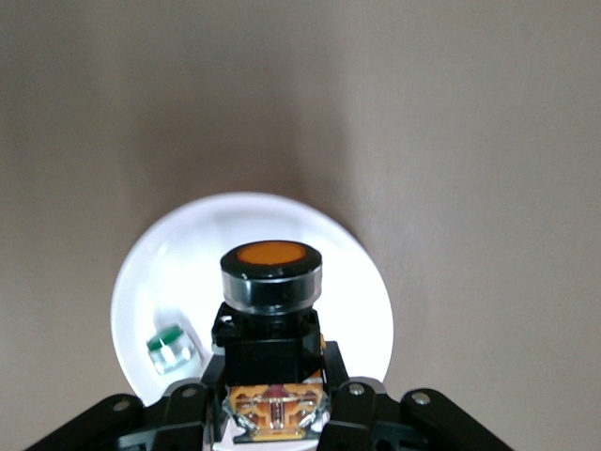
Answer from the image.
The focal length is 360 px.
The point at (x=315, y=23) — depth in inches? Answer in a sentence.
Measured from the camera, the point at (x=315, y=23) is 8 inches away.
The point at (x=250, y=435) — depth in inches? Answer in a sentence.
Measured from the camera, the point at (x=250, y=435) is 5 inches away.
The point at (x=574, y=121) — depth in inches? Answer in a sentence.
Measured from the camera, the point at (x=574, y=121) is 9 inches away.
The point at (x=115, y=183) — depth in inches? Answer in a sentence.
Measured from the camera, the point at (x=115, y=183) is 9 inches away.
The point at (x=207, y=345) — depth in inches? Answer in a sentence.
Measured from the camera, the point at (x=207, y=345) is 10 inches away.
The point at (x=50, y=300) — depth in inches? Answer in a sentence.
Measured from the camera, the point at (x=50, y=300) is 10 inches away.
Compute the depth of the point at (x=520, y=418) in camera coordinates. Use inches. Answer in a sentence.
The camera is separated from the point at (x=520, y=418) by 10 inches.
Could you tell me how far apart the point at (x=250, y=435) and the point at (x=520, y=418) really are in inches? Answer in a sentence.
The real-world distance between the point at (x=250, y=435) and the point at (x=520, y=418) is approximately 9 inches.
